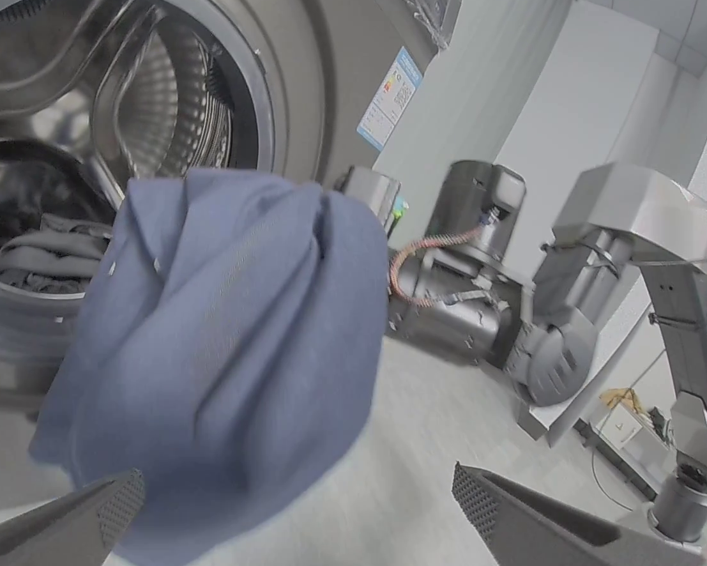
[request] In this picture, how far from the camera is the surface at (501, 32)?
A) 0.759 m B) 0.384 m C) 0.194 m D) 1.503 m
[reply] D) 1.503 m
[request] how far away is the surface at (251, 39) from the camera in this shot
A) 0.064 m B) 0.394 m C) 0.117 m D) 0.215 m
[reply] D) 0.215 m
[request] Depth reading at the surface at (105, 212)?
A) 0.130 m B) 0.447 m C) 0.241 m D) 0.830 m
[reply] B) 0.447 m
[request] Between the surface at (281, 2) and the surface at (392, 550), which is further from where the shot was taken?
A) the surface at (392, 550) B) the surface at (281, 2)
[reply] A) the surface at (392, 550)
[request] Say which is more distant from the camera: the surface at (517, 103) or the surface at (145, 107).
A) the surface at (145, 107) B) the surface at (517, 103)
[reply] B) the surface at (517, 103)
